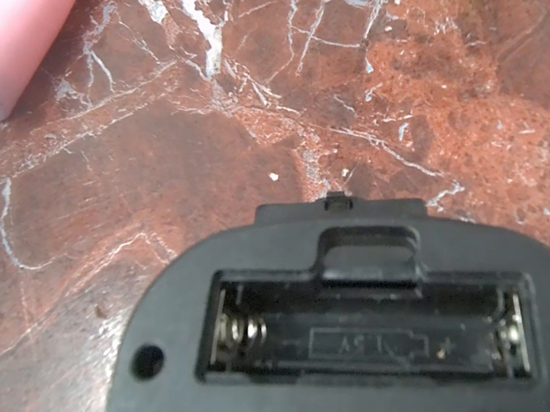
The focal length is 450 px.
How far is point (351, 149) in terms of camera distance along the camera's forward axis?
0.522ft

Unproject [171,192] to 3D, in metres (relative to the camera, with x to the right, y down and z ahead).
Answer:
(-0.035, -0.005, 0.173)

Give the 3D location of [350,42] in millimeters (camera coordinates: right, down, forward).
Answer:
(32, -64, 180)

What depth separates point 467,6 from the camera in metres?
0.172

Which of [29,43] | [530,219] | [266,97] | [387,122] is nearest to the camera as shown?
[530,219]

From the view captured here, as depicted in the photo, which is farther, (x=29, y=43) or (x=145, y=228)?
(x=29, y=43)

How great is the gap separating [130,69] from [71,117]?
3.0 centimetres

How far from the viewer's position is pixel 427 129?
0.154 metres

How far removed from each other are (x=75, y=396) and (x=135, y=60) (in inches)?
4.94

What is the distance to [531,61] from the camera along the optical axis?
0.152 m

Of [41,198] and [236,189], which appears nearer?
[236,189]

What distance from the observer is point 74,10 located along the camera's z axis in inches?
9.28

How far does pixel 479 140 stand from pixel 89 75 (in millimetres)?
167

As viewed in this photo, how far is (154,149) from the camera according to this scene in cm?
18.4

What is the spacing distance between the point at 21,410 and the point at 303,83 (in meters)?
0.133

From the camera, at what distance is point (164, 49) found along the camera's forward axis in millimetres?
207

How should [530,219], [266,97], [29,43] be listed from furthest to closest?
[29,43]
[266,97]
[530,219]

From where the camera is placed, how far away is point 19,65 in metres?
0.207

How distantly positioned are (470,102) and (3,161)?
0.183m

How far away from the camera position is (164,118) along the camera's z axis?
19.0 cm

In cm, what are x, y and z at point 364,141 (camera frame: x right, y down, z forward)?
(3.3, -2.2, 15.9)

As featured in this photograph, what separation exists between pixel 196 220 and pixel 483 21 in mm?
133
